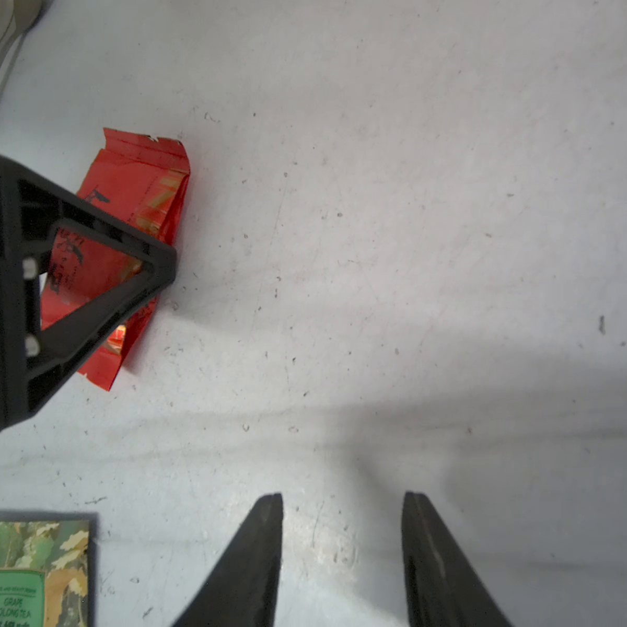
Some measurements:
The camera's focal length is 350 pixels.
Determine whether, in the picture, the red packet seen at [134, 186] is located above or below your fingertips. above
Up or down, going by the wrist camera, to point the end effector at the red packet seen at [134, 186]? up
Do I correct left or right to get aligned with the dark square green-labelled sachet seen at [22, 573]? left
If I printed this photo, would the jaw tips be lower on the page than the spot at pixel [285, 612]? no
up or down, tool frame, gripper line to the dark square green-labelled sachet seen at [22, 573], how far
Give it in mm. down by 75
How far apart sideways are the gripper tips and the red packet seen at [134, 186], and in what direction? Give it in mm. left by 96
